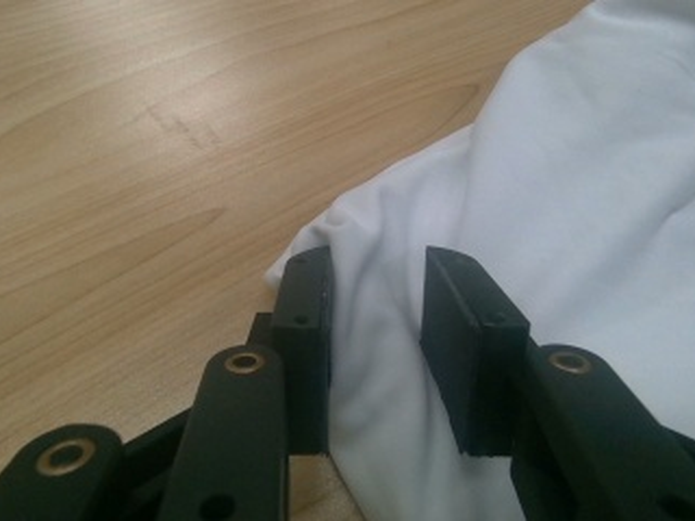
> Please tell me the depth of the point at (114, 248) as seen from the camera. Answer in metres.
About 0.121 metres.
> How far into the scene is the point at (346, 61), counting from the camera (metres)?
About 0.168 metres.
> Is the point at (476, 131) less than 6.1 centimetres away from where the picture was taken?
nope
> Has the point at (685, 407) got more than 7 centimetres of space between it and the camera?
yep
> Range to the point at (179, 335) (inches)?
It's roughly 4.3 inches from the lens.
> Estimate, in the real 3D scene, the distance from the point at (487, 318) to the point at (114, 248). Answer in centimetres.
It comes to 9.6 centimetres.
